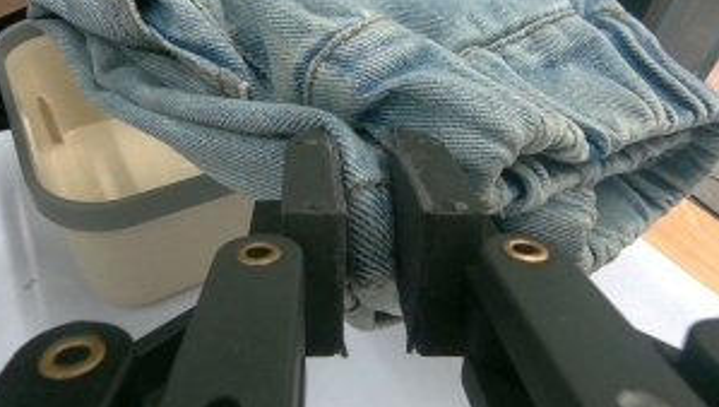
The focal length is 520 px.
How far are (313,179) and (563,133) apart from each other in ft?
0.21

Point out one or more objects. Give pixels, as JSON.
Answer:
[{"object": "jeans", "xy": [441, 30]}]

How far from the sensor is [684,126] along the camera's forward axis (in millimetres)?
150

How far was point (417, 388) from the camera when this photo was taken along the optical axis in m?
0.28

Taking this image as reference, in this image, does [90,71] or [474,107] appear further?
[90,71]

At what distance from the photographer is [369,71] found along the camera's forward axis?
11.1 centimetres

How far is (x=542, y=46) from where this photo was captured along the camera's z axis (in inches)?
5.82

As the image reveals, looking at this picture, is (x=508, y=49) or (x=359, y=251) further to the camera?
(x=508, y=49)

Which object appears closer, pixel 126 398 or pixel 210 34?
pixel 126 398

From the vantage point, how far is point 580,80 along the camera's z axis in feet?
0.48

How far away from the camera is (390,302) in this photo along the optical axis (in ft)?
0.35

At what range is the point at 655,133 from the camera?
0.475 feet

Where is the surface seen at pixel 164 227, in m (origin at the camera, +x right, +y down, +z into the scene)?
(-0.093, 0.011, 0.244)

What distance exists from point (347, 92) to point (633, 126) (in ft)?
0.26

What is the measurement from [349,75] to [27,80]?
0.31 m

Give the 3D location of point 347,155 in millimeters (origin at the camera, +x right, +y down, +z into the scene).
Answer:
(-3, -10, 106)

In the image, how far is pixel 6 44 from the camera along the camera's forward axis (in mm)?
301

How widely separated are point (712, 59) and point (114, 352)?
2108 millimetres
